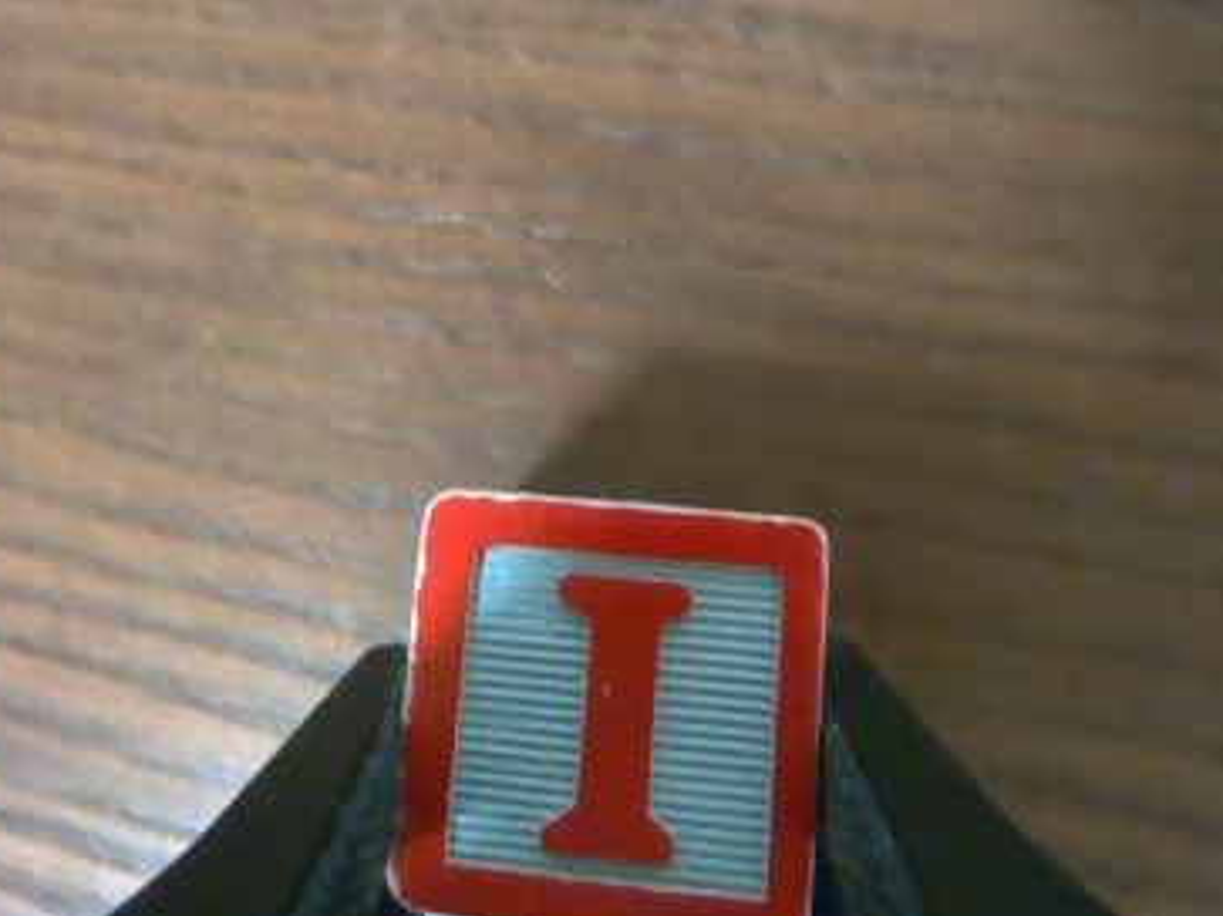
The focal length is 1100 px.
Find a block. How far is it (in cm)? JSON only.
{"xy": [618, 621], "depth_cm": 7.8}
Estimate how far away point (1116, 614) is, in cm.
10.3
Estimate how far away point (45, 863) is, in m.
0.115
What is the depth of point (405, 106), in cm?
12.4
